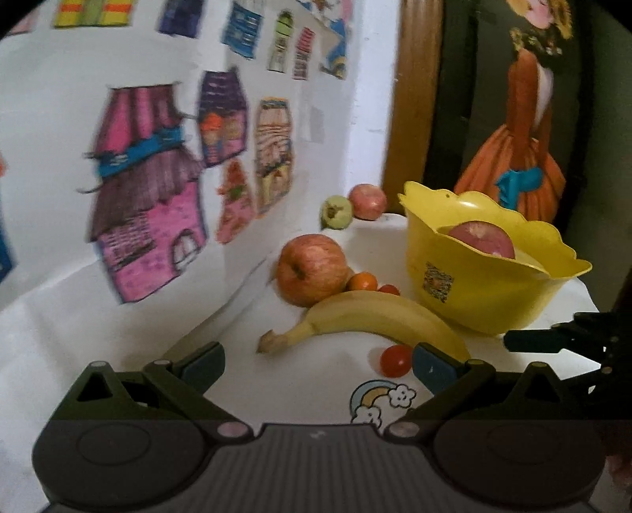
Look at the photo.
Can you tell how far the house drawings near <150, 205> is from the camera? Answer in inches.
The camera is 5.2 inches from the house drawings near <150, 205>.
Find the real distance, not the image one, between the house drawings near <150, 205> and the surface at <197, 60>. Answer in inches.
Approximately 3.4 inches.
Roughly how far is the surface at <323, 328> from the surface at <329, 179> in the actual scene? Answer in inches.
That's roughly 10.9 inches.
How much depth separates the surface at <175, 145> from the surface at <290, 233>? Answer in inches.
Roughly 7.9 inches farther from the camera.
What's the camera depth reading for the surface at <329, 179>? Answer in inches.
It's roughly 17.2 inches from the lens.
Determine whether the surface at <142, 91> or the surface at <265, 82> is closer to the camera.
It's the surface at <142, 91>.
